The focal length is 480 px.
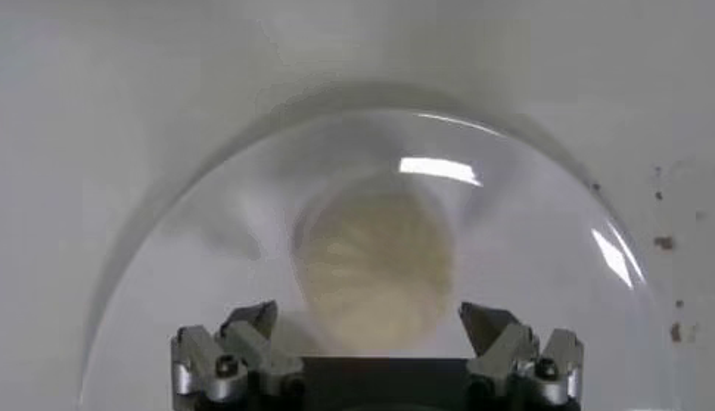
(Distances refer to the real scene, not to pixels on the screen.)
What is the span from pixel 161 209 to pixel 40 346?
0.093 meters

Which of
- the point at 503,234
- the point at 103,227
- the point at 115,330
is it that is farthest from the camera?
the point at 503,234

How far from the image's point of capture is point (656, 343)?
28.9 centimetres

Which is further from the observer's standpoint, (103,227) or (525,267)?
(525,267)

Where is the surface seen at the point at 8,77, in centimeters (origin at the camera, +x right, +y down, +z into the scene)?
(-18.7, -6.8, 25.1)

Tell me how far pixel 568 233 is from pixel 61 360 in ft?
0.932

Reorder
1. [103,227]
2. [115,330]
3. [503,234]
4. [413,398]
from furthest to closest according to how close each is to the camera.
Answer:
[503,234] > [103,227] > [115,330] > [413,398]

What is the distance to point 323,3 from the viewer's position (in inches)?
10.97

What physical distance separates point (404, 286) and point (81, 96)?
205 mm

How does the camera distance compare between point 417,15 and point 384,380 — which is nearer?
point 384,380

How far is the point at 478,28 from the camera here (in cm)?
29.1

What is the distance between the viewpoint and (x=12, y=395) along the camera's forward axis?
24.3 centimetres

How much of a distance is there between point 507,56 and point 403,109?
0.087 meters

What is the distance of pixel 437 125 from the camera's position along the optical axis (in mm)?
259

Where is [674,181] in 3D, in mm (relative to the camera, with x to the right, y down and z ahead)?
(200, -15, 306)

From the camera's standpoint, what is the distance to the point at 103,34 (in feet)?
0.851

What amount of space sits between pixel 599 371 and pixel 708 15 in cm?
24.0

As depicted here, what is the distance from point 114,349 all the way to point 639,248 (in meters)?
0.303

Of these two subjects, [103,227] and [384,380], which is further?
[103,227]

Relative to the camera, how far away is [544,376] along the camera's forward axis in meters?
0.149

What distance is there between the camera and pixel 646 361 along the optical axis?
0.945 ft

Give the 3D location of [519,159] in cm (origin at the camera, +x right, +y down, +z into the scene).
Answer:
(9.0, -2.5, 26.8)

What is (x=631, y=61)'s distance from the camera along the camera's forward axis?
0.306 metres
